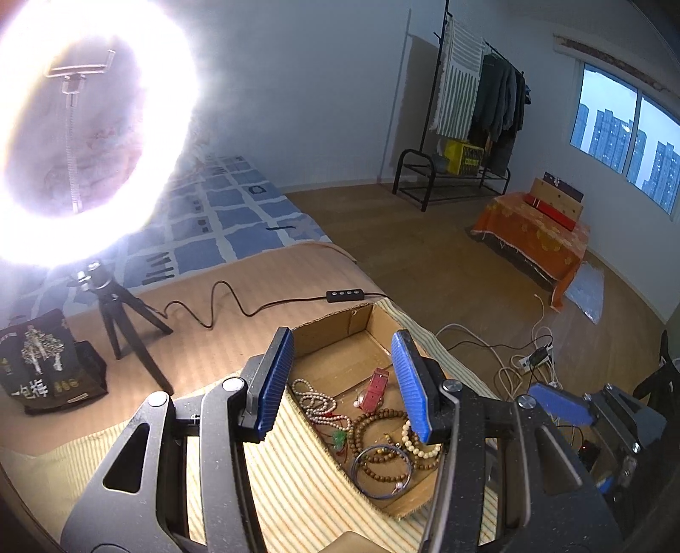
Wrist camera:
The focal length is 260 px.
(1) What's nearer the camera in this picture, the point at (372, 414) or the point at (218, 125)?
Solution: It's the point at (372, 414).
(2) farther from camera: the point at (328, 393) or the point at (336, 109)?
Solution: It would be the point at (336, 109).
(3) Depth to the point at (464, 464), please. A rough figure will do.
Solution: 4 centimetres from the camera.
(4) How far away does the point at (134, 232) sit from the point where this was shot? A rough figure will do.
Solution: 60 centimetres.
